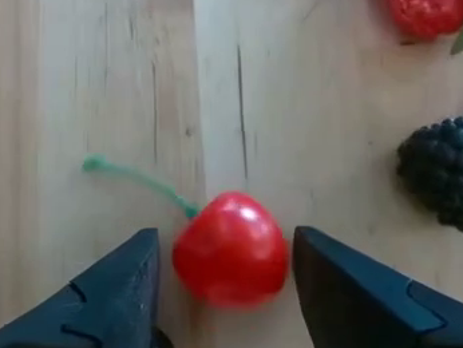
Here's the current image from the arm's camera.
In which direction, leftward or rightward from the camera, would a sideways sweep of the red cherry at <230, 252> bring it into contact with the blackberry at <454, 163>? rightward
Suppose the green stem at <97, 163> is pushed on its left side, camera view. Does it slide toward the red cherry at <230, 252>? yes
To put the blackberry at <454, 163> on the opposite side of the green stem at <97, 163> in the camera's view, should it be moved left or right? left
